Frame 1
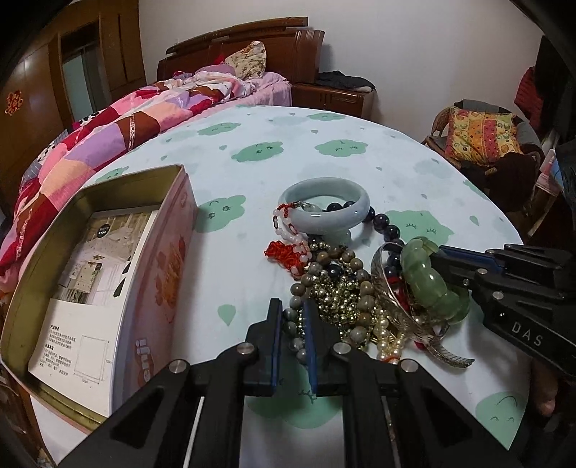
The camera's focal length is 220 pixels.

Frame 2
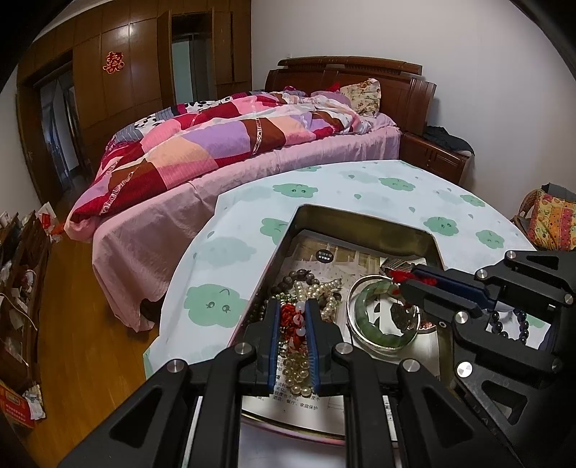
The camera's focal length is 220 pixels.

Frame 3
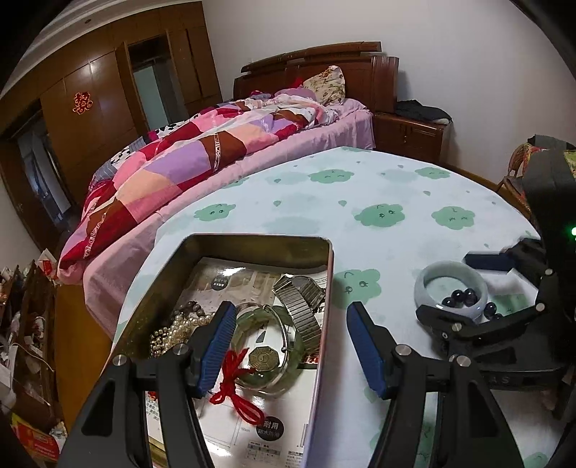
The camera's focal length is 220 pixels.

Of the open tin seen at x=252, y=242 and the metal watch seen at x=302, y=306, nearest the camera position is the metal watch.
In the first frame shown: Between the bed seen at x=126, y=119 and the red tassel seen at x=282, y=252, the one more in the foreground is the red tassel.
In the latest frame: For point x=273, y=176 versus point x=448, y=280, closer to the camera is point x=448, y=280.
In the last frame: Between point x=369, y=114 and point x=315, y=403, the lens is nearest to point x=315, y=403.
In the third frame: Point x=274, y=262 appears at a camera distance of 22.4 cm.
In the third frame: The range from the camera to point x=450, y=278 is 18.1 cm.
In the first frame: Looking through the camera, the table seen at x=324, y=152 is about 26.0 cm away.
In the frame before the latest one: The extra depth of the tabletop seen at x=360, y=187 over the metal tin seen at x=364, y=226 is 12.3 cm.
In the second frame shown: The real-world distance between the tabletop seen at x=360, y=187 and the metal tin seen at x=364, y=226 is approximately 15.1 cm.
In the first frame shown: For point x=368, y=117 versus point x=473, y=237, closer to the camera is point x=473, y=237.
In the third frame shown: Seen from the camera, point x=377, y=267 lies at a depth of 21.1 cm.
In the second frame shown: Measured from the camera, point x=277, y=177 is 36.5 cm away.
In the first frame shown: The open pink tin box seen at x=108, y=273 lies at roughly 14.1 cm from the camera.
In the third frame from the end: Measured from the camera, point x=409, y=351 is 10.9 cm away.
